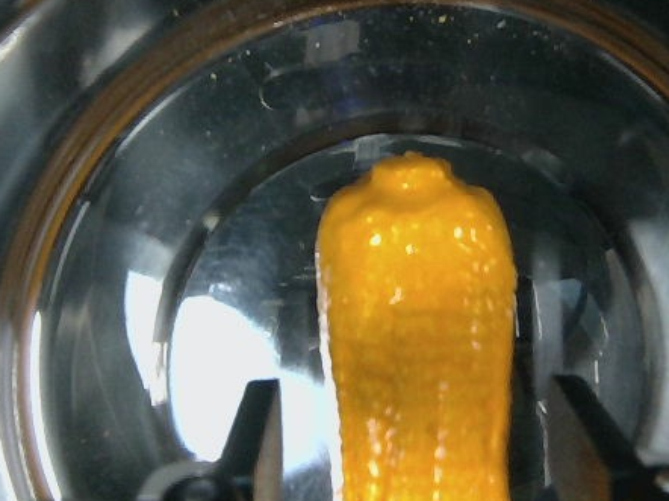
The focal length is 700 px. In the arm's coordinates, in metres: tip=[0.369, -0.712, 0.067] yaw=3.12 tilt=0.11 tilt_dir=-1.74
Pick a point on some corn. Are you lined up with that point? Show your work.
Corn: at (415, 271)
Where the gripper would land: (413, 417)
Error right in the image ≈ -0.001 m
Error up in the image ≈ 0.035 m
Image right, in the arm's axes = (cos(yaw), sin(yaw)) = (cos(3.12), sin(3.12)) = (-1.000, 0.022)
Image up, in the arm's axes = (-sin(yaw), cos(yaw)) = (-0.022, -1.000)
Move = error right × image right + error up × image up = -0.001 × (-1.000, 0.022) + 0.035 × (-0.022, -1.000) = (0.000, -0.035) m
Target = tip + move = (0.369, -0.712) + (0.000, -0.035) = (0.369, -0.747) m
Length of the move = √(0.000² + (-0.035)²) = 0.035 m
Lined up (within 0.02 m)? 0.035 ≥ 0.02, so no
